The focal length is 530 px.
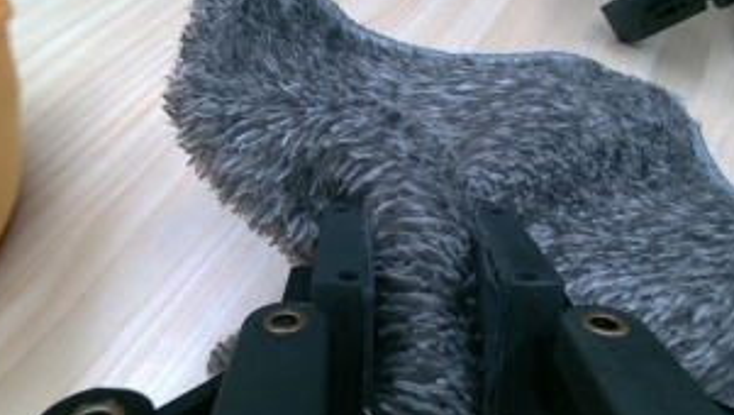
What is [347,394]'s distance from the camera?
0.079 m

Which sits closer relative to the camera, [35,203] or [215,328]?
[215,328]

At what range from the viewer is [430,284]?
9.4 cm

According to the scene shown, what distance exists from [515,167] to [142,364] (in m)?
0.127

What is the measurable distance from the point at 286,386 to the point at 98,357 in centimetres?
13.2

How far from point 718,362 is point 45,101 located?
26.0 centimetres

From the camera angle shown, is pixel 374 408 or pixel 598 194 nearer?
pixel 374 408

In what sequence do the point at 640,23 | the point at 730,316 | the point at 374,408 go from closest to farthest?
1. the point at 374,408
2. the point at 730,316
3. the point at 640,23

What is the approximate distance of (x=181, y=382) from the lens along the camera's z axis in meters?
0.160

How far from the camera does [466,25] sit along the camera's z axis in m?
0.275

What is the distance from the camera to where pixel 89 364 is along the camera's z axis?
163mm

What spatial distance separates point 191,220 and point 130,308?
0.038 m

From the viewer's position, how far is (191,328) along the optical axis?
17.1 centimetres

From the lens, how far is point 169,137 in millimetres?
221

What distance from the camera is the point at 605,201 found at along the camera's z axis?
0.161 metres

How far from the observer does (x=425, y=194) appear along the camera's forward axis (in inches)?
4.38

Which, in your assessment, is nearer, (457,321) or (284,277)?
(457,321)

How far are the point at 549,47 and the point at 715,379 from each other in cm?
19.7

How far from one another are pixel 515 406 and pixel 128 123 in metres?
0.202

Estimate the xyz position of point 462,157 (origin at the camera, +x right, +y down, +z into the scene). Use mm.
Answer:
(26, -14, 145)

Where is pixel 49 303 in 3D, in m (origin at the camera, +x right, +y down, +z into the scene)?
(-0.105, 0.032, 0.174)

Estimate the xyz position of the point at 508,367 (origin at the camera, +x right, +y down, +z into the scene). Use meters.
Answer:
(0.022, 0.024, 0.080)

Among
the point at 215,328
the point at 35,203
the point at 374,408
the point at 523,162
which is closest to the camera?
the point at 374,408
